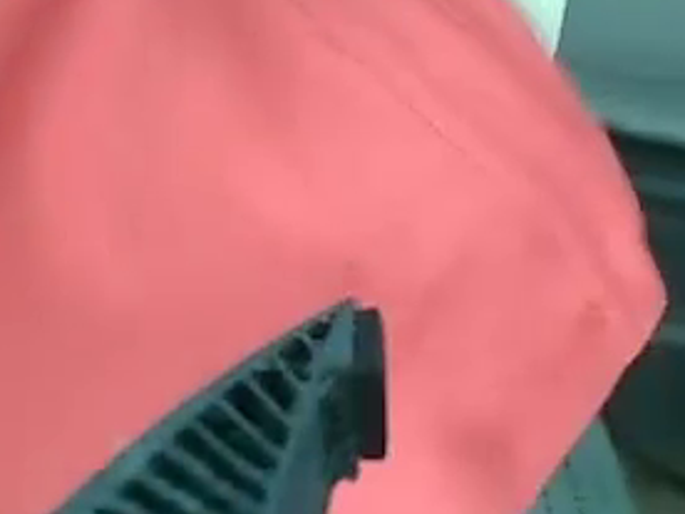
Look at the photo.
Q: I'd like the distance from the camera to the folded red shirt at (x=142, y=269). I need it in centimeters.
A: approximately 23.2 cm
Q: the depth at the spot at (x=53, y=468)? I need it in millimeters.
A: approximately 230 mm
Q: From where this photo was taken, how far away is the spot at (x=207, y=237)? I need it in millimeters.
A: approximately 233 mm
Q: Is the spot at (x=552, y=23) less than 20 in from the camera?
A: yes
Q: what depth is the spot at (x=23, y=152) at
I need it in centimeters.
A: approximately 22.5 cm
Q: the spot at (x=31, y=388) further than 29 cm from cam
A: no
